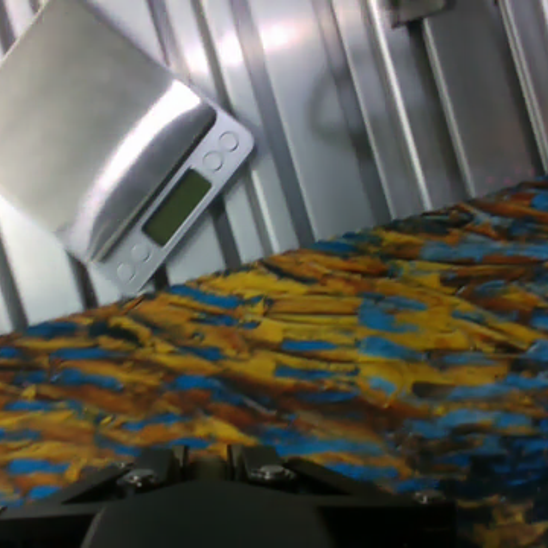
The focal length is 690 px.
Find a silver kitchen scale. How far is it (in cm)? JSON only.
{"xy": [87, 134], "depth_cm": 34.1}
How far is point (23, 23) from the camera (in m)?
0.36
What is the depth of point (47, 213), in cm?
34.6
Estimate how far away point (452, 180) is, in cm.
34.2
